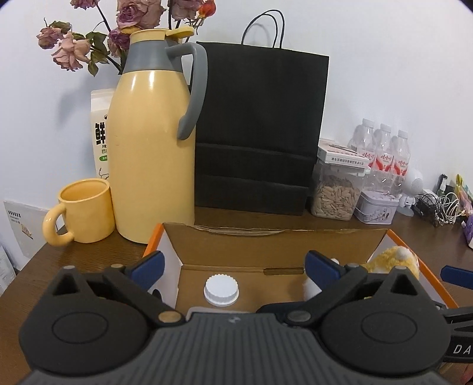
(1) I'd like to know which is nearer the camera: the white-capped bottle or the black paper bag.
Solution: white-capped bottle
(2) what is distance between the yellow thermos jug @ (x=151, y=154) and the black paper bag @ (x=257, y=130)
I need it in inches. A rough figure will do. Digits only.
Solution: 8
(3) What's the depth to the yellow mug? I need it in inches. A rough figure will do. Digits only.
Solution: 11
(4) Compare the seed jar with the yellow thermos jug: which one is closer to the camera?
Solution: yellow thermos jug
